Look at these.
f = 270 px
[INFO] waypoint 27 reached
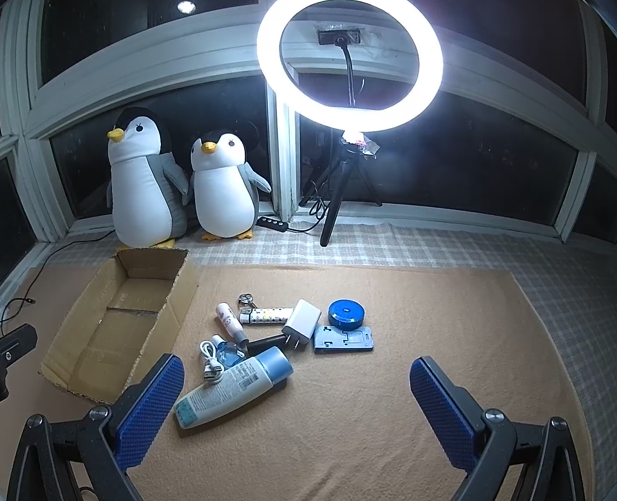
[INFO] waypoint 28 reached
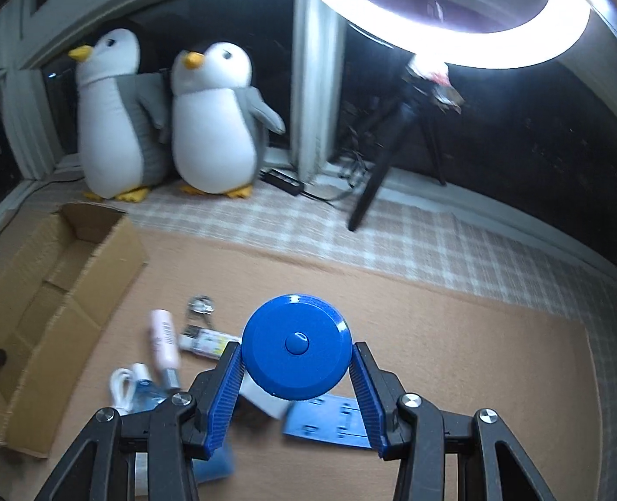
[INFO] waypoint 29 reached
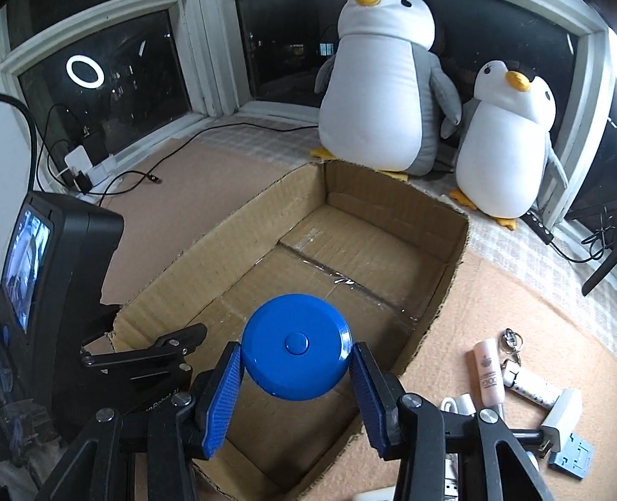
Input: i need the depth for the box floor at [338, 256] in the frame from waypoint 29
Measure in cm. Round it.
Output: 25 centimeters
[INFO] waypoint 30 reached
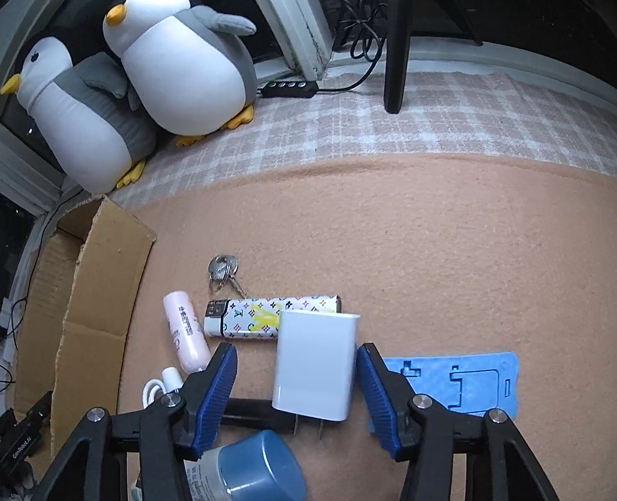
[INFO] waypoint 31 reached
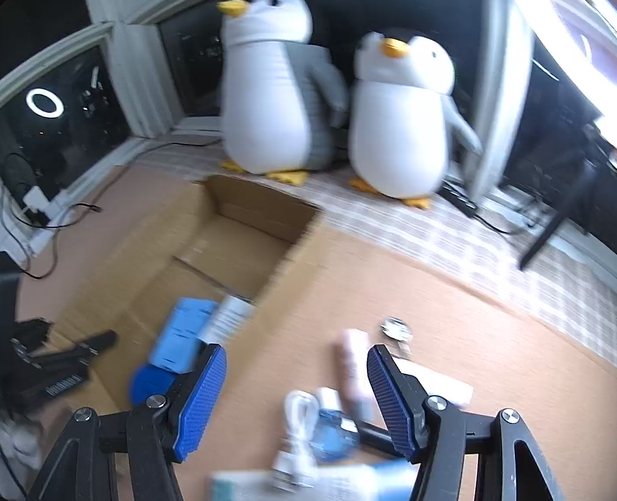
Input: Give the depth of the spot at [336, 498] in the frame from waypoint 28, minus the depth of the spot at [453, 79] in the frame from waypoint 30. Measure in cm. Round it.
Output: -8 centimeters
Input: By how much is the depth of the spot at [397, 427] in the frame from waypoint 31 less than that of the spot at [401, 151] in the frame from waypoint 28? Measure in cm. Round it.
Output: 31 centimeters
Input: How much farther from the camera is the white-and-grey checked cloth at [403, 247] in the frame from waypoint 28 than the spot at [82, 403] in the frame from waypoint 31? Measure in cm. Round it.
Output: 14 centimeters
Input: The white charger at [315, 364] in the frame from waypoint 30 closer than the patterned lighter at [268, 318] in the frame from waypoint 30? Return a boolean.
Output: true
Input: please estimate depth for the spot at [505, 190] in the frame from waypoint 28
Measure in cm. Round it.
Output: 36 centimeters
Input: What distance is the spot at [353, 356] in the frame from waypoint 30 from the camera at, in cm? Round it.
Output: 10 centimeters
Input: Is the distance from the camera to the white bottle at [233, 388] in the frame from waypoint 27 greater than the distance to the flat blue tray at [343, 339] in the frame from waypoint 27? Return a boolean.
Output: false
